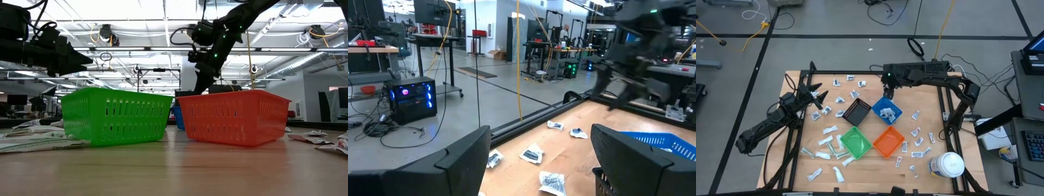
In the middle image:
> What's the distance to point (555, 55) from the camera position?
13.2 ft
> Point (432, 75) — depth?
10.6 ft
> Tell me: point (667, 136) or point (465, 181), which is nearer the camera?
Point (465, 181)
> In this image, which is closer: point (419, 136) or point (456, 33)?
Point (419, 136)
> distance camera point (359, 157)
4.4 ft
> Roughly how far is point (667, 136) from point (465, 181) in the actual scene?
1.6 ft
